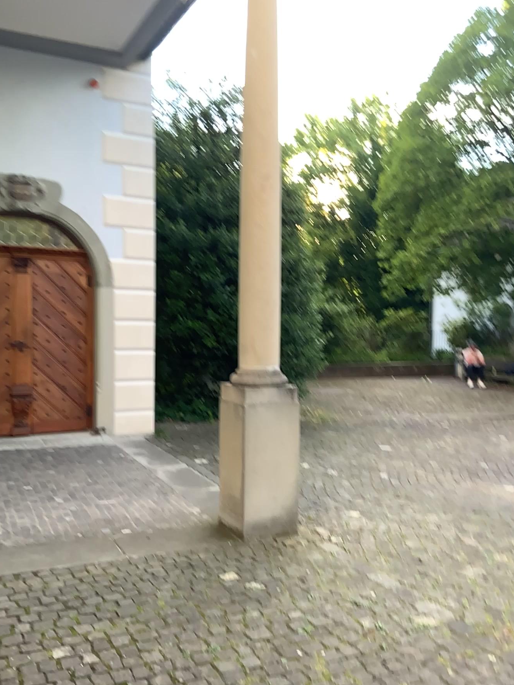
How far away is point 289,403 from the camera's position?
4312 millimetres

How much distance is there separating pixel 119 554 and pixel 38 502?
1150mm

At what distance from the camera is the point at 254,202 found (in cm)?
405

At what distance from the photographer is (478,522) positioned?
4.05 m

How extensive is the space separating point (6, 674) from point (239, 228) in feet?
9.07

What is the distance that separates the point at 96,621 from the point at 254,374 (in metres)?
1.86

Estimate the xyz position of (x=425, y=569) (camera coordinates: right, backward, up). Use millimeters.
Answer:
(896, -3327, -1204)

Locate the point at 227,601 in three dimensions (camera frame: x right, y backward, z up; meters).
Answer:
(-0.14, -2.92, -1.21)

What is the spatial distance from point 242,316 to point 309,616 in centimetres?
194

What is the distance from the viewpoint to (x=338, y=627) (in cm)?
270

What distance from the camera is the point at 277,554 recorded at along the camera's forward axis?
11.6 feet

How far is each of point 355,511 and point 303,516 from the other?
0.38m

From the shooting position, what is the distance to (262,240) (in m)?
4.09

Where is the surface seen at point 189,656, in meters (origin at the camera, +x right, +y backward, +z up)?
(-0.26, -2.44, -1.23)

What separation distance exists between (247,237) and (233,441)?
4.37 feet

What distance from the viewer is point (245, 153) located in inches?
159

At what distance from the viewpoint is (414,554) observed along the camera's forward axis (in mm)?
3524

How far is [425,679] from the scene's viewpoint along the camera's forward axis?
232cm
